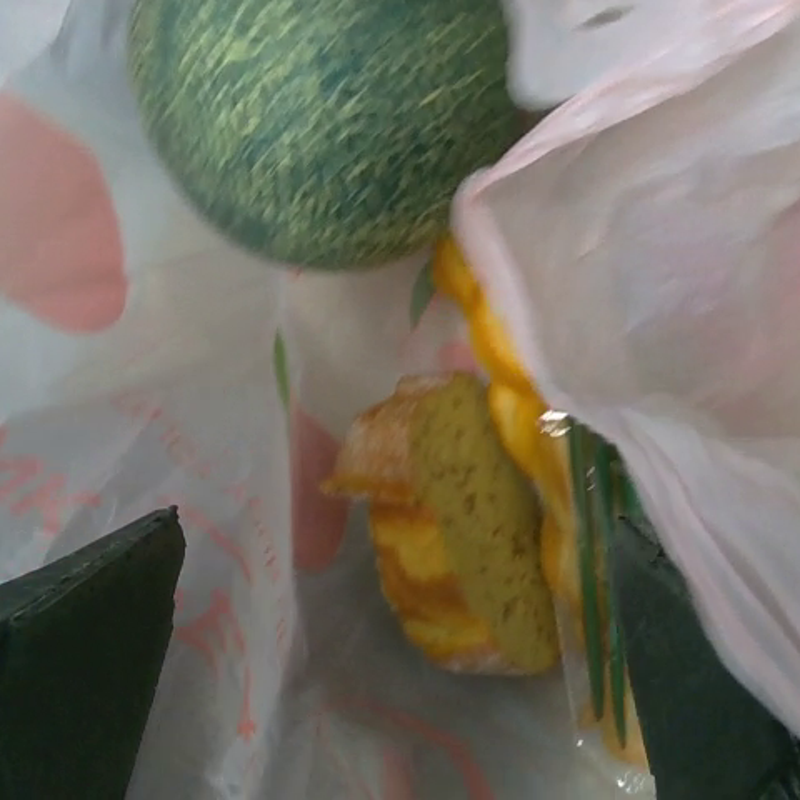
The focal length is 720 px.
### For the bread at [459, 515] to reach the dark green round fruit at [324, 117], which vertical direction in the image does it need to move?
Up

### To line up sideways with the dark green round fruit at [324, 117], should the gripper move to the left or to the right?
Left

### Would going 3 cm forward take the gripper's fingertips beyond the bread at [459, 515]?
No

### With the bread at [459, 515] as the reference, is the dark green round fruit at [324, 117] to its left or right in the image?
Left

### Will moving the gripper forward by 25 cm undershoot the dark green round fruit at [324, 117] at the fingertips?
No

